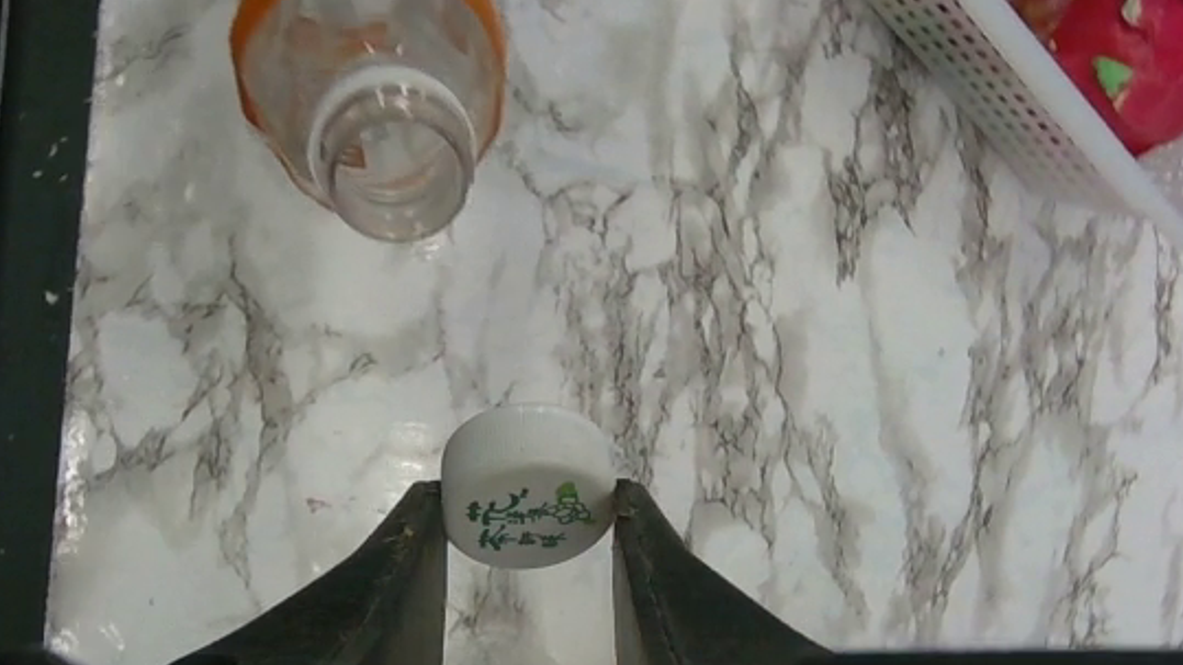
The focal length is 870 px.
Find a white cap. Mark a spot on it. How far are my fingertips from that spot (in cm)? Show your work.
Where the fingertips would meet: pixel (532, 505), depth ≈ 14.9 cm
White cap: pixel (525, 468), depth ≈ 13.5 cm
Forward = object depth - fingertip depth = 13.5 - 14.9 = -1.4 cm
Right of the fingertips ≈ 0.0 cm
Down from the fingertips ≈ -0.8 cm
Straight-line distance = √(forward² + right² + down²) = √((-1.4)² + 0.0² + (-0.8)²) = 1.6 cm
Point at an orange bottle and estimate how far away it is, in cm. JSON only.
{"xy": [365, 34], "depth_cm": 16.1}
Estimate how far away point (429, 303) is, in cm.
41.1
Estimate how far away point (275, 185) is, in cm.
38.6
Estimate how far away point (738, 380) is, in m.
0.47
